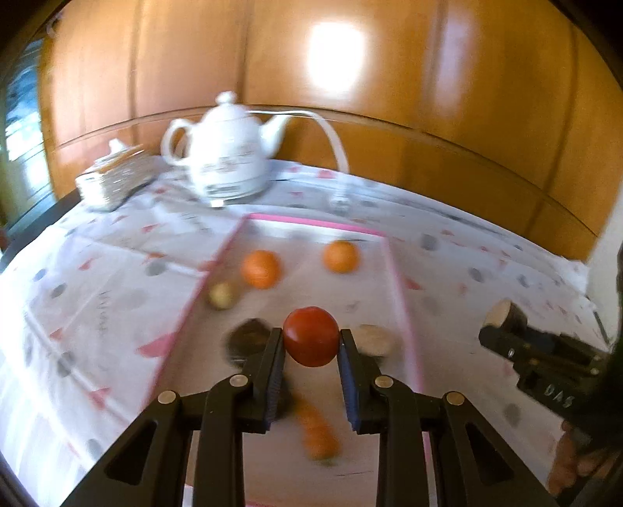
If the gripper traveled in a straight line from the camera to each object, which trip would be shorter, the white teapot or the red tomato at (310, 341)?
A) the white teapot B) the red tomato
B) the red tomato
If the camera were focused on the red tomato at (310, 341), would switching to the white teapot mean focusing nearer?
A) yes B) no
B) no
Which should a helper touch first if told to work through the objects from left to right in this photo, the small yellowish fruit at (223, 295) or the carrot?
A) the small yellowish fruit B) the carrot
A) the small yellowish fruit
Imagine a barrier running down the right edge of the frame. Which would be nearer to it sideways, the small yellowish fruit at (223, 295) or the carrot?
A) the small yellowish fruit B) the carrot
B) the carrot
If both were identical tools, which would look larger to this wrist camera, the small yellowish fruit at (223, 295) or the carrot?
A) the small yellowish fruit B) the carrot
B) the carrot
